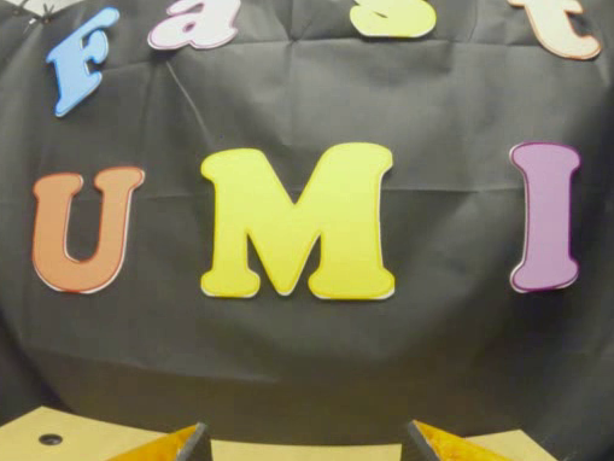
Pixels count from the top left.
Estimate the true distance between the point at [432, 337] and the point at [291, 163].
approx 17 in

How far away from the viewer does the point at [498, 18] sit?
29 in or so.

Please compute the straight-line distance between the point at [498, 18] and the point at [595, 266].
Close to 26 in.

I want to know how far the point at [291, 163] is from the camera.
I'd estimate 29 in.

